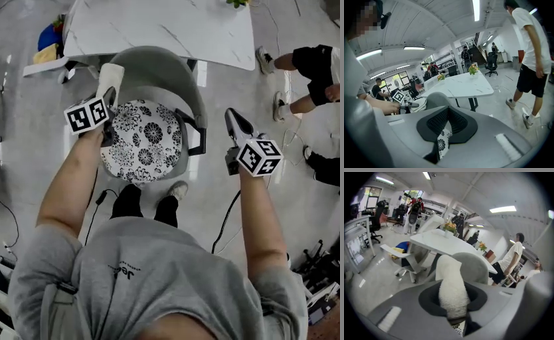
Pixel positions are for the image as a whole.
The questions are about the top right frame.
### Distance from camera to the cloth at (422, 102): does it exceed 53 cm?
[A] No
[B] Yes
A

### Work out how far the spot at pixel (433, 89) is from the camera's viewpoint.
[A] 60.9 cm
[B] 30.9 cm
A

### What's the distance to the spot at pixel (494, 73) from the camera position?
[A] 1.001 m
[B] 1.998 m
B

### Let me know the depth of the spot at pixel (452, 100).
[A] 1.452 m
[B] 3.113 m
A

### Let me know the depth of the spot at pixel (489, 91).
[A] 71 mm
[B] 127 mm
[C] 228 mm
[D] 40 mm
C

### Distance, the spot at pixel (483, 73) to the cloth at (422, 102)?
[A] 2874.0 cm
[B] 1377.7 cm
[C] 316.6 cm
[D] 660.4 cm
C

